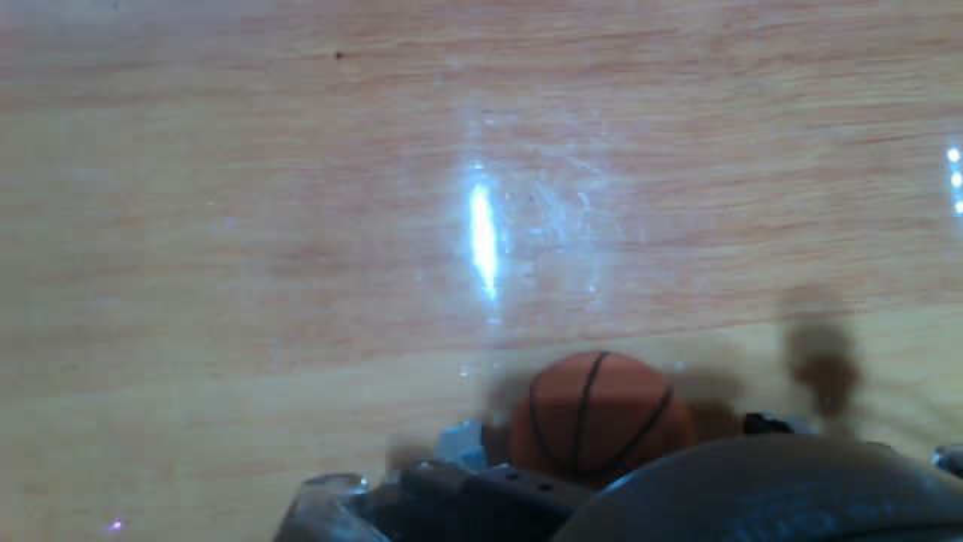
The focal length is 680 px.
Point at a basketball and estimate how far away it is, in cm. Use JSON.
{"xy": [599, 416], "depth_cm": 20.6}
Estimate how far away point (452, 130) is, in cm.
26.9
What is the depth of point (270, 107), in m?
0.272
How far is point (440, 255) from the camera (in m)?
0.265
